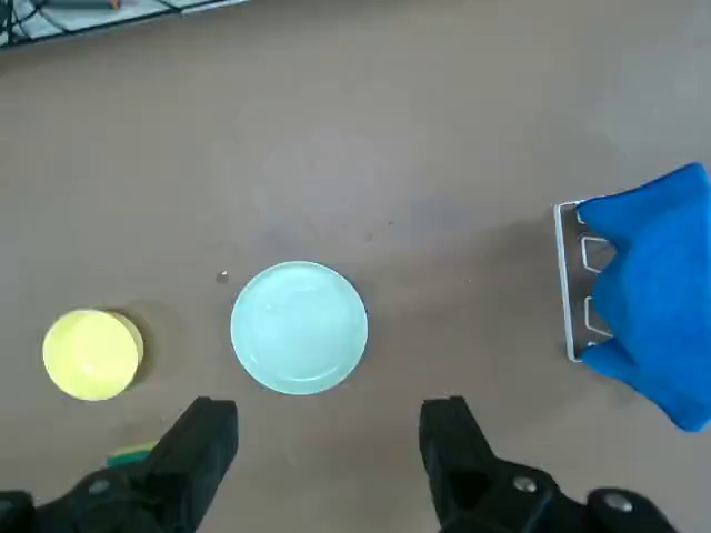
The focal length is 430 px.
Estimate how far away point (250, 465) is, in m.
0.62
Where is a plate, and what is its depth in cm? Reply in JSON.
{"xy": [298, 327], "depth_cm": 59.5}
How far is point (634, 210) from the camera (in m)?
0.47
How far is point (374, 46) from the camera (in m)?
0.56
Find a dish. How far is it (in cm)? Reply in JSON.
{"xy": [92, 353], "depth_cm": 58.3}
